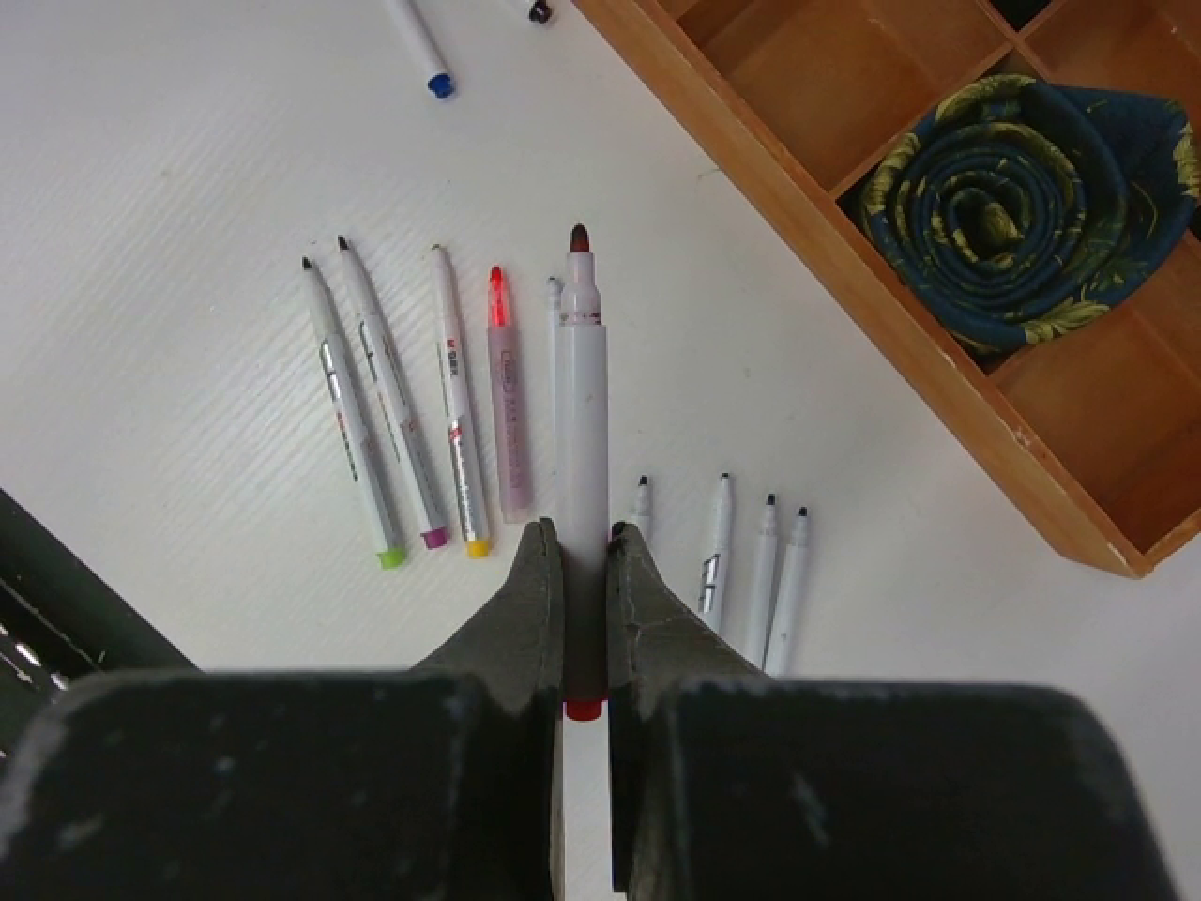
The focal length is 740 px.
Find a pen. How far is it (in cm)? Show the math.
Position in the image: (331, 348)
Edges: (305, 257), (392, 566)
Apparent size = sqrt((392 - 305)**2 + (566 - 257)**2) = 321 px
Real size ~ 13.3 cm
Distance = focal length * real size / apparent size = 740 * 13.3 / 321 = 30.7 cm
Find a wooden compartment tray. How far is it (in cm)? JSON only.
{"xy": [794, 92], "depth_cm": 29.4}
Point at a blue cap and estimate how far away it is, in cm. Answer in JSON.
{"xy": [443, 85], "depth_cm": 29.6}
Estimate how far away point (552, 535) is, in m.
0.131
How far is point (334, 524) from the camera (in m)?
0.310
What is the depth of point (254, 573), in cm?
31.2
